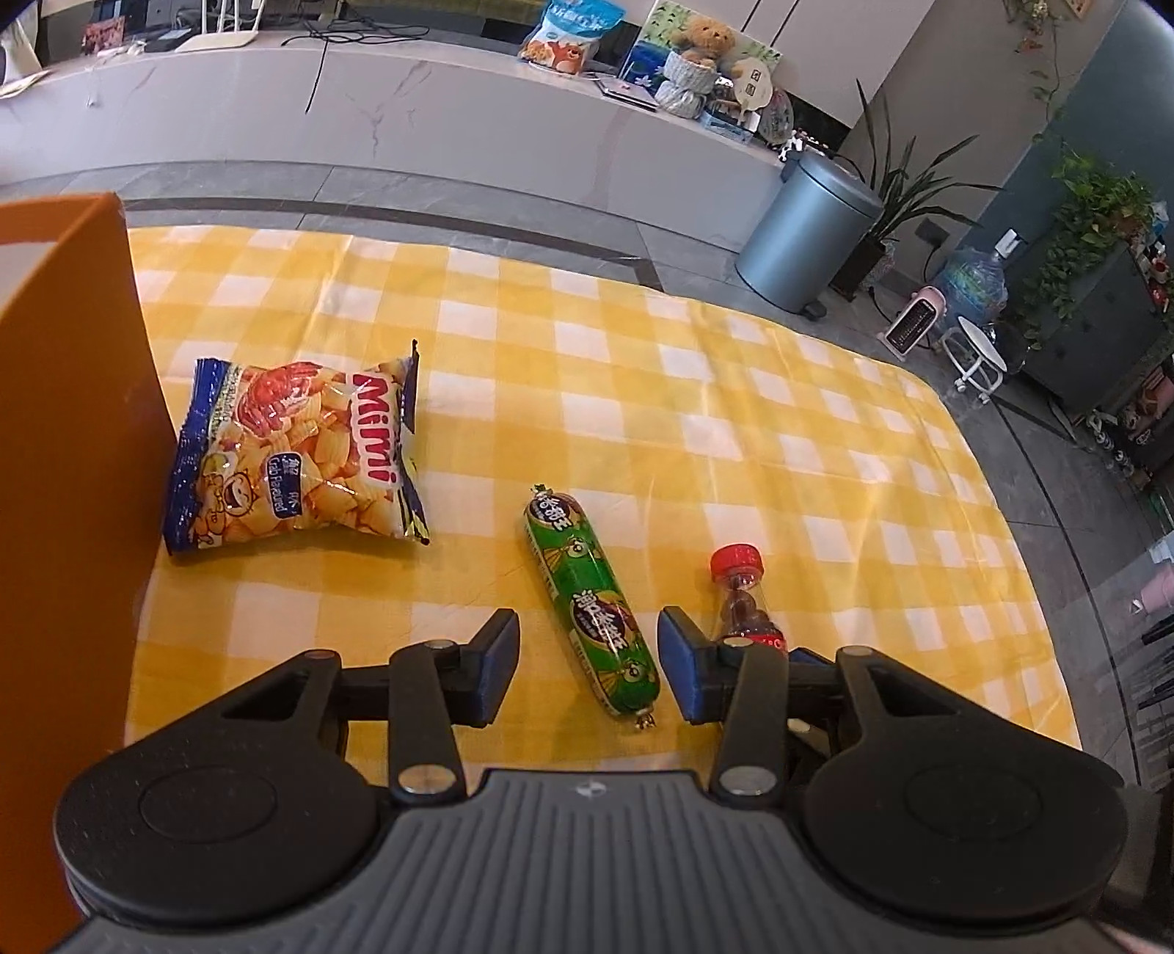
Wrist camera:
the green sausage at (591, 605) grip opening ... 2.2 cm
the green sausage at (591, 605) tip-to-tip length ... 9.4 cm
the green sausage at (591, 605) observed depth ... 17.4 cm
